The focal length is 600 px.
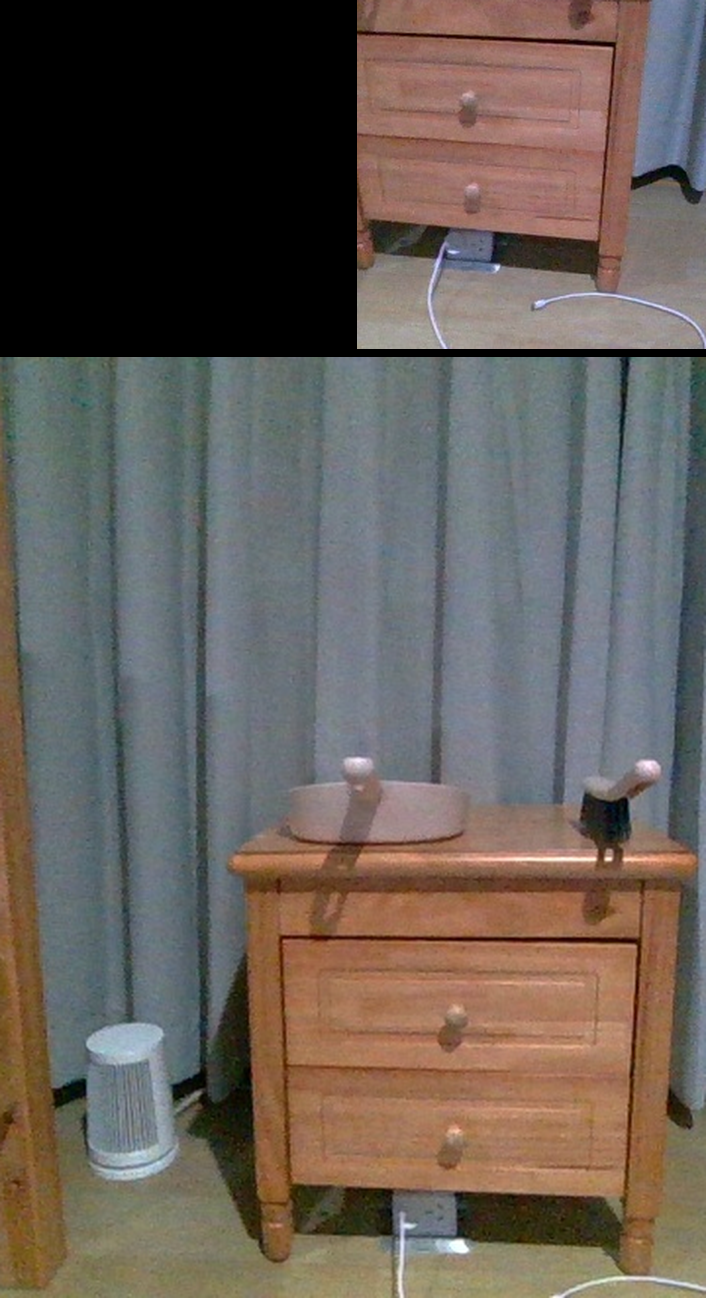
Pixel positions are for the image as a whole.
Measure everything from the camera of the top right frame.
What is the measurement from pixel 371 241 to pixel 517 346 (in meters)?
0.33

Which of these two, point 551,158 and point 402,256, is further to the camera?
point 402,256

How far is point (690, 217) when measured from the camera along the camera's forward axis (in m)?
1.20

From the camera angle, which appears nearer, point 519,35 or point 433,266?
point 519,35

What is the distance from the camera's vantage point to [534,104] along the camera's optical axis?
32.84 inches

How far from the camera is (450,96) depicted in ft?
2.80

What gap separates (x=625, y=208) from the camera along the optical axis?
2.865 ft

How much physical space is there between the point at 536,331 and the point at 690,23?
577 millimetres

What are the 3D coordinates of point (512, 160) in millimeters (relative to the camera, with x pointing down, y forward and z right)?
(-20, 881, -27)

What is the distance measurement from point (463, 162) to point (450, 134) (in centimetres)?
4.9

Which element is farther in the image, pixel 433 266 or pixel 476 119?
pixel 433 266

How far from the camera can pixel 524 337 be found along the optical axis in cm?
88.9

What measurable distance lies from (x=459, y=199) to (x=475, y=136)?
114mm

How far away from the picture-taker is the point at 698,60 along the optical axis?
1.06m

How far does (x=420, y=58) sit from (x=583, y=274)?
0.45 metres

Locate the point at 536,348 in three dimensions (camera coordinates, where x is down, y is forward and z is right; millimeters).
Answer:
(258, 869, 8)

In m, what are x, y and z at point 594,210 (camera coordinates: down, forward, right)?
(0.054, 0.892, 0.093)

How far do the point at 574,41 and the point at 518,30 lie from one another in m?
0.07

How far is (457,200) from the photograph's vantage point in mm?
931

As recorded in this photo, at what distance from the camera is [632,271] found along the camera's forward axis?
1.05 meters

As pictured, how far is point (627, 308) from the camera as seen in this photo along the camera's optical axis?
37.22 inches
